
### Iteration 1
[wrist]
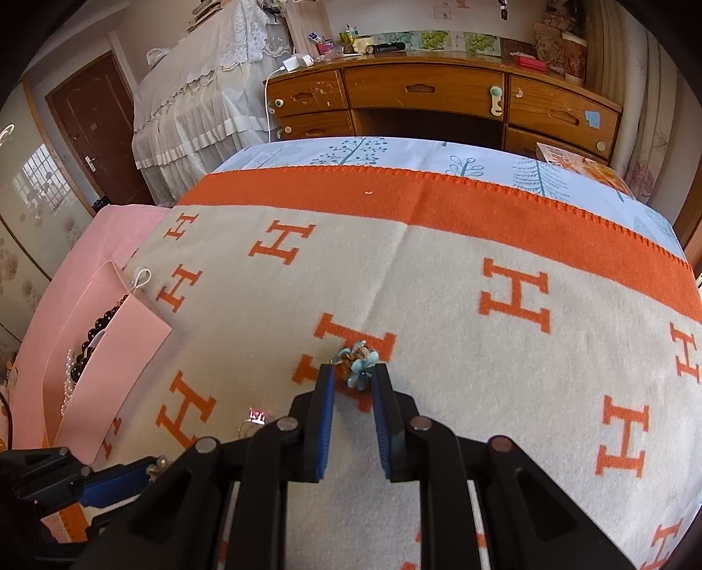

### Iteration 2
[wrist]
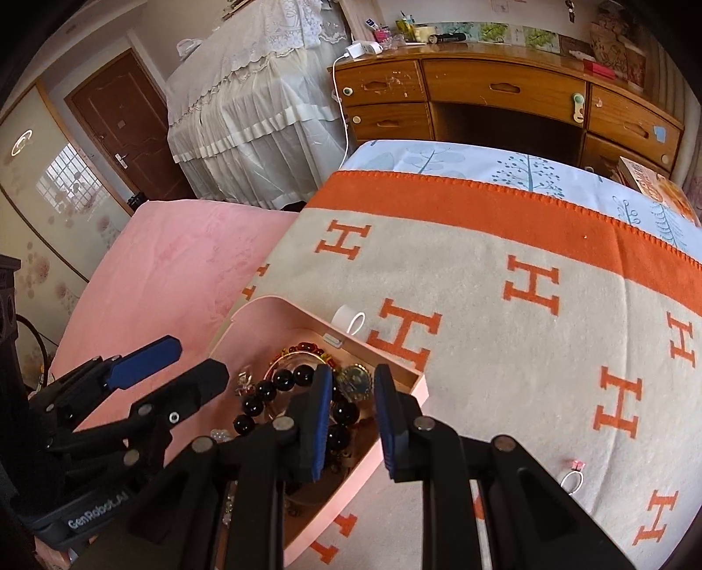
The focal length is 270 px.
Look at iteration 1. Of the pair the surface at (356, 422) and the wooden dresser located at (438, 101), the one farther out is the wooden dresser located at (438, 101).
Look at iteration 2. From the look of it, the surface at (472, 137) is 76.5 cm from the camera.
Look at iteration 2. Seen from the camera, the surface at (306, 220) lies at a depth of 28.6 cm.
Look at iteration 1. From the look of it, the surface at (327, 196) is 22.6 cm from the camera.
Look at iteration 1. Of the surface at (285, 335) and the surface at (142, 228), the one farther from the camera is the surface at (142, 228).
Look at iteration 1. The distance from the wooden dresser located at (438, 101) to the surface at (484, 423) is 80.3 cm.
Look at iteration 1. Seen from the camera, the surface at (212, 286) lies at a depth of 19.3 cm.
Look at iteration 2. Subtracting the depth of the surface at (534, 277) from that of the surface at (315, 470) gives -10.6 cm.
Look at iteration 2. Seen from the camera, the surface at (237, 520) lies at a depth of 4.1 cm.
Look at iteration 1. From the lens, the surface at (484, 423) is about 10.5 cm away.
